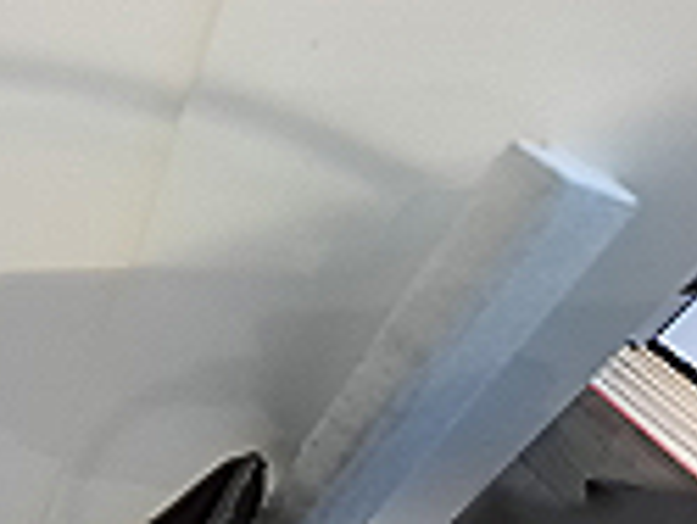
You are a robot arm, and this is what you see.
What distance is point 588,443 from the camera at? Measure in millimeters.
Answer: 2068
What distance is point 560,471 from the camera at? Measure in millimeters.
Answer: 1841
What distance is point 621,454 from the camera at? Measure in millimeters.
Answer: 2099
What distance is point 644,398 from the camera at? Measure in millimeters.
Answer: 2607
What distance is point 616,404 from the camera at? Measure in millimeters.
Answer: 2442
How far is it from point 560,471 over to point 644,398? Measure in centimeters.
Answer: 106.9
